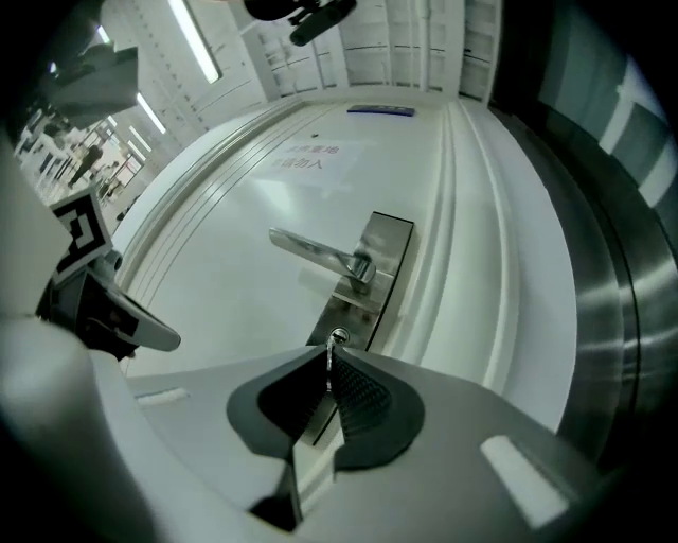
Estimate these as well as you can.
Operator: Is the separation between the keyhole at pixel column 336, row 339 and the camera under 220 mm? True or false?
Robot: True
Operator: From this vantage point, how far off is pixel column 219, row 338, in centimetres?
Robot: Somewhere near 20.5 cm.
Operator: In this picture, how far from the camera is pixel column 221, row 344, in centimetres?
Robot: I'd estimate 20.0 cm.
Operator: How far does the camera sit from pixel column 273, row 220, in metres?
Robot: About 0.292 m from the camera.
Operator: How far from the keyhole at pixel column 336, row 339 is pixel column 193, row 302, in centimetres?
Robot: I'd say 28.6 cm.
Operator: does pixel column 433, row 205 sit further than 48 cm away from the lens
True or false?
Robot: False
